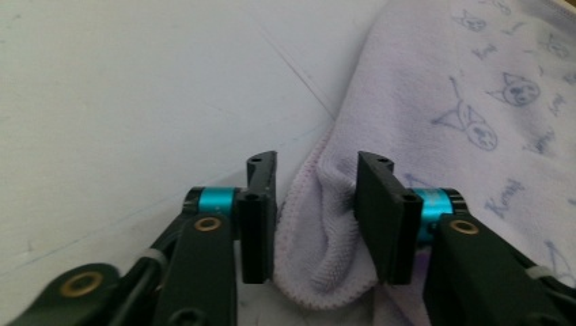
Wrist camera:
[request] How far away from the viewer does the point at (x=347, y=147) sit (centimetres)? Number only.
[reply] 11.2
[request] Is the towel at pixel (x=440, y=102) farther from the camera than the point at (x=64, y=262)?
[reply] yes
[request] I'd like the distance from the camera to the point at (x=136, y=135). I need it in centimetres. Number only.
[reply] 11.4
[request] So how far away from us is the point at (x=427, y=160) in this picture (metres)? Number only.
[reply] 0.121
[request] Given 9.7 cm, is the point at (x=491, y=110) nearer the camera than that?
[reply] no
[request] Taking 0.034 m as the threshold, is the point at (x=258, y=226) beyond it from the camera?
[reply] yes
